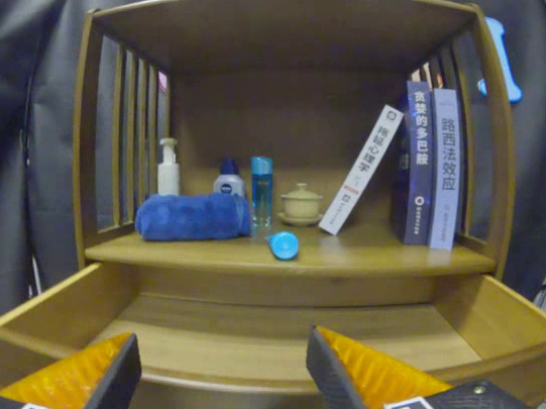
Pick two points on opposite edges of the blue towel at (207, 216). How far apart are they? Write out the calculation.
Real span ≈ 16.5 cm
Opposite edges: (135, 219), (249, 215)
Span in the image = √((249 − 135)² + (219 − 215)²) = 114 px
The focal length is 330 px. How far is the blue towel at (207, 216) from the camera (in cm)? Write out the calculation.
Depth = focal length × real span / span in the image = 330 × 16.5 / 114 = 47.8 cm
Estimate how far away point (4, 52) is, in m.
0.574
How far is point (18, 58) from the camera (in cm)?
62.5
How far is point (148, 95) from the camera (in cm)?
58.7
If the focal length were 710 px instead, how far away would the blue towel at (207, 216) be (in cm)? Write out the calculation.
Depth = focal length × real span / span in the image = 710 × 16.5 / 114 = 102.8 cm
